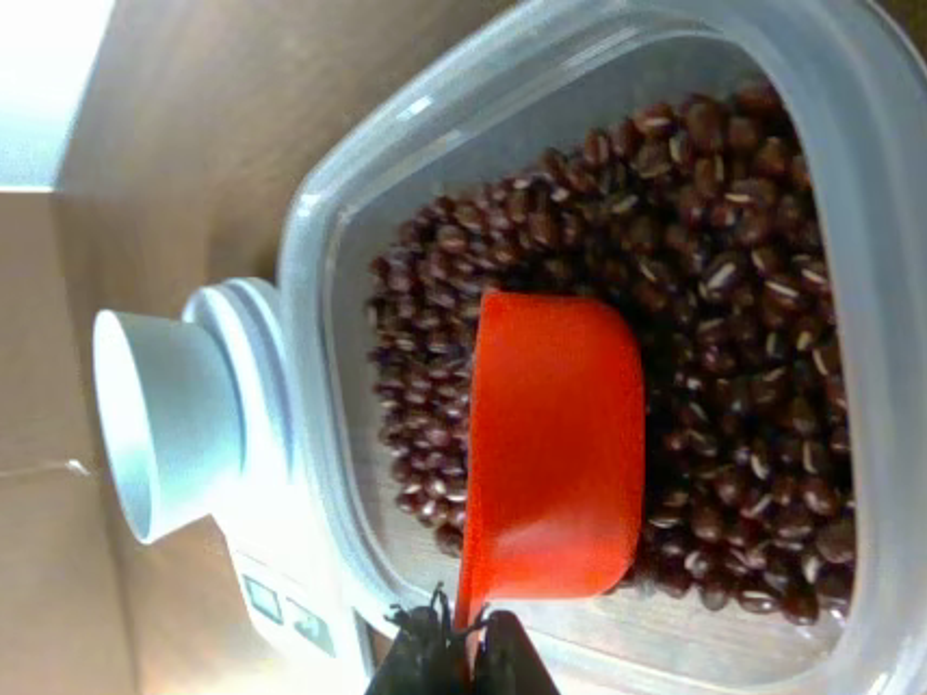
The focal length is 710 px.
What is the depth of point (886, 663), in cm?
8.0
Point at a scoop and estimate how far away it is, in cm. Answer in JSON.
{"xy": [555, 483], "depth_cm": 10.9}
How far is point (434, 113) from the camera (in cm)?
13.0
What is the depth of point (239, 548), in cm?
44.2
